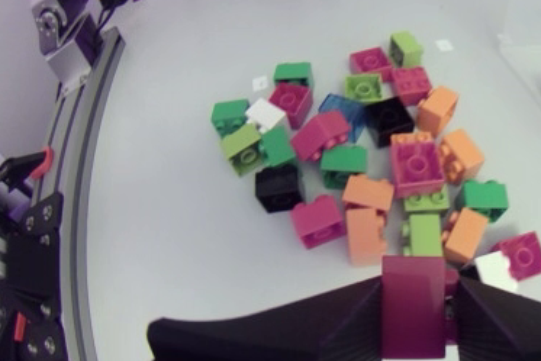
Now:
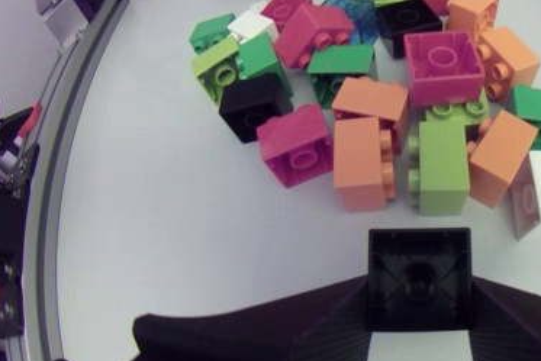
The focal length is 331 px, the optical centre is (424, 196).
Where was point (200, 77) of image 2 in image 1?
[231, 158]
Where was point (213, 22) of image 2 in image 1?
[231, 105]
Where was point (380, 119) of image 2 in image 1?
[376, 209]
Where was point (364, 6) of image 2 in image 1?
[356, 106]
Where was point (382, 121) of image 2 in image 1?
[377, 210]
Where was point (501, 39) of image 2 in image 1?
[457, 141]
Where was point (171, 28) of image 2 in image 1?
[177, 88]
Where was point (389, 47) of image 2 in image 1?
[373, 135]
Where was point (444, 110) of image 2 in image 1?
[417, 200]
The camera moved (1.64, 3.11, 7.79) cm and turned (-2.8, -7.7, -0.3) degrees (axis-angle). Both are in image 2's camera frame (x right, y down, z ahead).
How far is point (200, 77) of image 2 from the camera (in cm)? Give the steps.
In image 1: (231, 158)
Lens distortion: too large to triangulate
Depth ≈ 15.2 cm
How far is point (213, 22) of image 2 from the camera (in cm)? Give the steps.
In image 1: (231, 105)
Lens distortion: too large to triangulate
Depth ≈ 16.7 cm
